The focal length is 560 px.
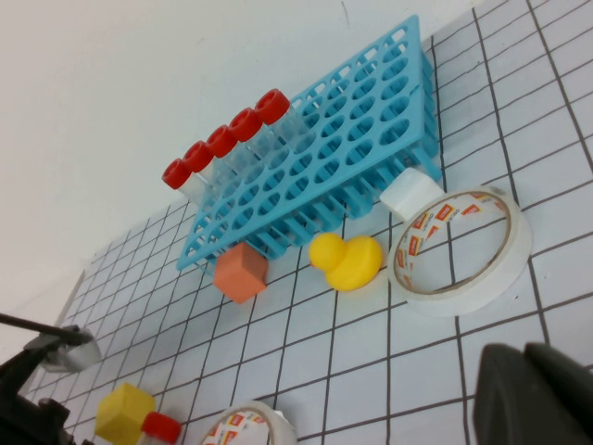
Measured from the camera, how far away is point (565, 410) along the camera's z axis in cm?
8.7

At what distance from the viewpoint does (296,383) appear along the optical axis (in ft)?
1.192

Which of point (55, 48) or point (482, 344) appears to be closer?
point (482, 344)

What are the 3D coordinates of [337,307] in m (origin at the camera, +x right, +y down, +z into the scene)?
(0.033, 0.053, 0.382)

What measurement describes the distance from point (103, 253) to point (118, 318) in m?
0.205

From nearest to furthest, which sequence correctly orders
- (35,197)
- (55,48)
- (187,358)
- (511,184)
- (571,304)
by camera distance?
1. (571,304)
2. (511,184)
3. (187,358)
4. (55,48)
5. (35,197)

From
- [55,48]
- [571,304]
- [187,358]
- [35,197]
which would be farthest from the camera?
[35,197]

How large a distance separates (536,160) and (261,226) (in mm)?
200

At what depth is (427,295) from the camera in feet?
1.046

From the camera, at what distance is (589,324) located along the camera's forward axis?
0.261 meters

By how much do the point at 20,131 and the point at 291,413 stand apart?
565 millimetres

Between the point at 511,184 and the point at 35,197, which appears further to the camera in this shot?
the point at 35,197

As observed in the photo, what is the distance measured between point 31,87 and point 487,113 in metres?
0.533

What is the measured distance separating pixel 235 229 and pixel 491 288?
0.764 feet

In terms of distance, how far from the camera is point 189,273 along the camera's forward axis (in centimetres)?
56.7

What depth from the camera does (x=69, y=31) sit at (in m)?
0.615

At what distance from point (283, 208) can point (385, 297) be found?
0.373 feet

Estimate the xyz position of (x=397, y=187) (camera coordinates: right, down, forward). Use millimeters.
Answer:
(73, -28, 377)

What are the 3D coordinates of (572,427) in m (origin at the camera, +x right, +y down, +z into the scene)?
(0.041, 0.029, 0.082)

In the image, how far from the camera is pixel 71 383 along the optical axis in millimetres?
590

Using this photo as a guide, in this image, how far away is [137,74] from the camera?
0.640 meters

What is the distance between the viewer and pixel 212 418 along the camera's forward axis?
0.397 meters

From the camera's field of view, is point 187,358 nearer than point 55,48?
Yes
